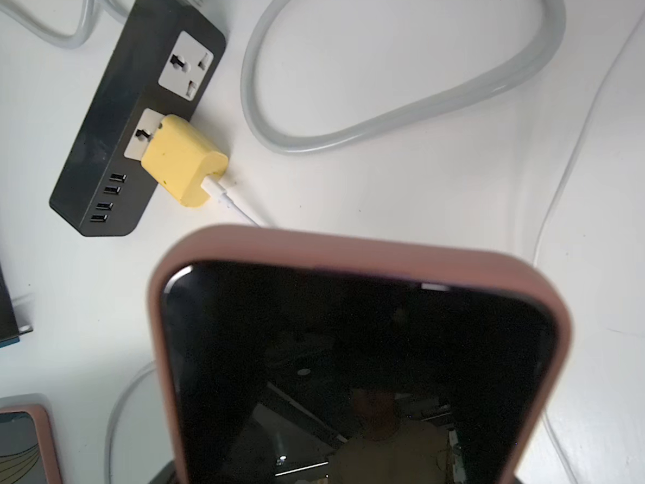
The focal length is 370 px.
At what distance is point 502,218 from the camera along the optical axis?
21.6 centimetres

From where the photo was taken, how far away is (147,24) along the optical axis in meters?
0.234

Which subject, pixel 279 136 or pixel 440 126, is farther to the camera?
pixel 279 136

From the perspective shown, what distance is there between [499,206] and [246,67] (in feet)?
0.621

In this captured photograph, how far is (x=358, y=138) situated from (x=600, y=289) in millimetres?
165

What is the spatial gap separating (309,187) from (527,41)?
0.151m

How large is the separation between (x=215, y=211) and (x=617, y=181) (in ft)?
0.831

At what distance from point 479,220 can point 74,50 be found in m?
0.339

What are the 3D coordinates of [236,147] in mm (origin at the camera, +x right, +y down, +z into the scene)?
(-61, -62, 270)

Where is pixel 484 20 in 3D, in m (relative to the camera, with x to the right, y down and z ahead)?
(0.095, -0.120, 0.220)

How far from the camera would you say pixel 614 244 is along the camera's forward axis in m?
0.198

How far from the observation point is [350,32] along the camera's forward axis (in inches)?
9.63

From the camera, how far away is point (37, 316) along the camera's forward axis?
13.17 inches

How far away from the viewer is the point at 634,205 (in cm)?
19.6

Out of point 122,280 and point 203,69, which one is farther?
point 122,280

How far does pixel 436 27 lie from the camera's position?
0.228m

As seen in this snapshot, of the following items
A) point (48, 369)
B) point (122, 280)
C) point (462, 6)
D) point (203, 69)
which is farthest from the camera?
point (48, 369)

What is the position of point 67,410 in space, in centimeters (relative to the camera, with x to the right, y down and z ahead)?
(-22.9, 14.2, 32.6)

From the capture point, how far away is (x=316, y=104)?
0.252 metres

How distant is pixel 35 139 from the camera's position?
1.088 feet

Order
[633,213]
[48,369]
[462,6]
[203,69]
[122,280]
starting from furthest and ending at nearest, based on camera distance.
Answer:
[48,369] > [122,280] > [203,69] > [462,6] > [633,213]

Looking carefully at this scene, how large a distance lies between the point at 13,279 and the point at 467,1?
42.2 centimetres

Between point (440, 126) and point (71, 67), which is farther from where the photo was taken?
point (71, 67)
